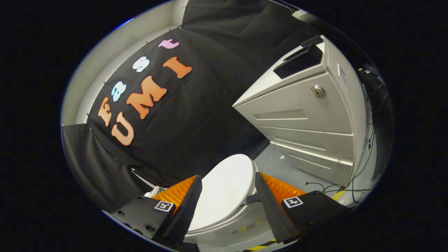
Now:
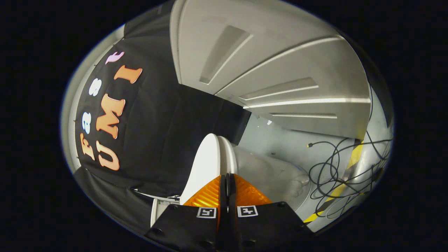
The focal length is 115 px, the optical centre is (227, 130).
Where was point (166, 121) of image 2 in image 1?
[194, 124]
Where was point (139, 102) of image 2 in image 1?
[179, 97]
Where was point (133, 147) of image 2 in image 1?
[152, 132]
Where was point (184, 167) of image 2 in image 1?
[187, 168]
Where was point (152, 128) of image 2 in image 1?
[179, 125]
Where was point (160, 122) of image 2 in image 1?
[189, 123]
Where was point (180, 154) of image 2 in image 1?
[191, 156]
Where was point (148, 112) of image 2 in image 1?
[183, 110]
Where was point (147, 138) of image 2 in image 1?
[169, 131]
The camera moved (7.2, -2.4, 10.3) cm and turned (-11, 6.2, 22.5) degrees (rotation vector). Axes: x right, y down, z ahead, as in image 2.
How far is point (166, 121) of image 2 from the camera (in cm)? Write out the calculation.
In image 1: (194, 124)
Lens distortion: too large to triangulate
Depth ≈ 90.9 cm
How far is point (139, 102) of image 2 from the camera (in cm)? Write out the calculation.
In image 1: (179, 97)
Lens distortion: too large to triangulate
Depth ≈ 73.7 cm
